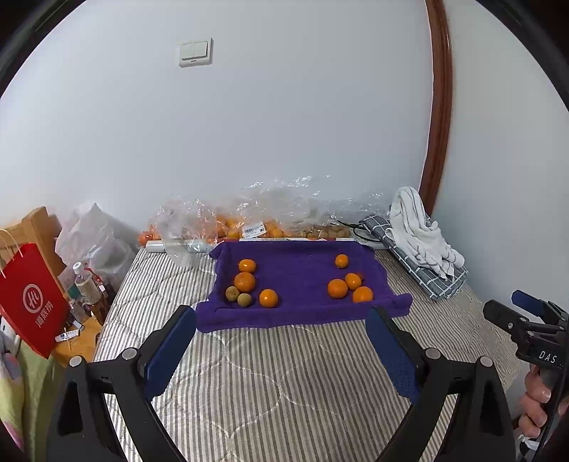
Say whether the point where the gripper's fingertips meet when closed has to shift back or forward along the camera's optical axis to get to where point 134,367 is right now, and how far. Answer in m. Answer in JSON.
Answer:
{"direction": "back", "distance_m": 0.073}

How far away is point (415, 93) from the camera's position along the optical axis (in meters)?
0.501

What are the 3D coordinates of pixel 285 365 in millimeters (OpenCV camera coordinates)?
(6, 179, 296)

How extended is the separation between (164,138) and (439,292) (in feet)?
2.604

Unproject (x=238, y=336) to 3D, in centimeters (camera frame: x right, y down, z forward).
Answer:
(-7.0, 14.8, 33.5)

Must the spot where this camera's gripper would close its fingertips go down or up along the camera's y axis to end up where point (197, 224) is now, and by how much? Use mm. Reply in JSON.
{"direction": "up", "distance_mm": 90}

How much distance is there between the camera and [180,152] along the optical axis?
51.3 cm

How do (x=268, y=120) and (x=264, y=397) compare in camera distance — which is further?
(x=268, y=120)

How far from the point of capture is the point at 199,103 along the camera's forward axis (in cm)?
45.3

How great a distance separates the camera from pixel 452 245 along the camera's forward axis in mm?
606

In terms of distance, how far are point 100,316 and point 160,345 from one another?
23.90 inches

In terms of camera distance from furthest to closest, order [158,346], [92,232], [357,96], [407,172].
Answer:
1. [407,172]
2. [357,96]
3. [92,232]
4. [158,346]

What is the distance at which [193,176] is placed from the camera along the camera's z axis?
0.558 meters

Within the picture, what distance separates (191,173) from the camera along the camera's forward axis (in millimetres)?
551

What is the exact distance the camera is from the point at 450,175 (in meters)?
0.575

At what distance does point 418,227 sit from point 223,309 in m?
0.490

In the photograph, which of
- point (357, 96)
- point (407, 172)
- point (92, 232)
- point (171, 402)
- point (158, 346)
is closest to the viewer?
point (158, 346)

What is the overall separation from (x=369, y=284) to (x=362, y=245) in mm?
130

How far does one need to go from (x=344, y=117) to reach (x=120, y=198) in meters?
0.719

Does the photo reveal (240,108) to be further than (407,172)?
No

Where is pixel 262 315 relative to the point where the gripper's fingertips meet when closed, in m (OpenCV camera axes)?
(-0.029, 0.075, 0.208)

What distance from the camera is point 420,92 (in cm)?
49.7

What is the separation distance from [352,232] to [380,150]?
0.949ft

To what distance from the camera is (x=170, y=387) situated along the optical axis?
237 millimetres

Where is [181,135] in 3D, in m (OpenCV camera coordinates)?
(-0.267, -0.298, 0.489)

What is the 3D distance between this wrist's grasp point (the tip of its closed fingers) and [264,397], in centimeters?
20.8

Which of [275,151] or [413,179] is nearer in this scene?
[275,151]
